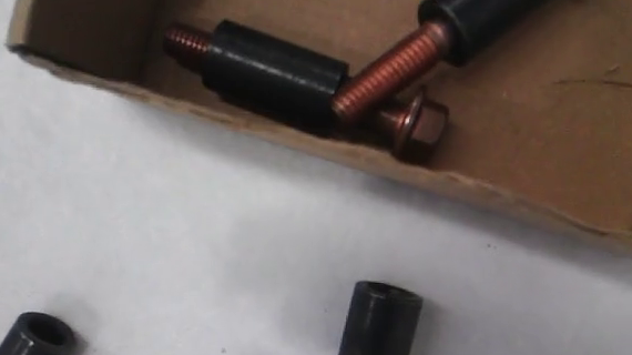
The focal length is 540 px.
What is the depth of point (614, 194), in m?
0.151
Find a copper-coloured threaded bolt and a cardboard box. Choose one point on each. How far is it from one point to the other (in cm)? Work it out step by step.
Copper-coloured threaded bolt: at (421, 50), depth ≈ 13.3 cm
Cardboard box: at (537, 149), depth ≈ 15.2 cm
Gap across the image ≈ 4.2 cm
Depth gap = 15.2 - 13.3 = 1.9 cm
Distance = sqrt(gap across the image^2 + depth gap^2) = sqrt(4.2^2 + 1.9^2) = 4.6 cm
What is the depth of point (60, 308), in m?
0.171
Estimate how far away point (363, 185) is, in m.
0.159
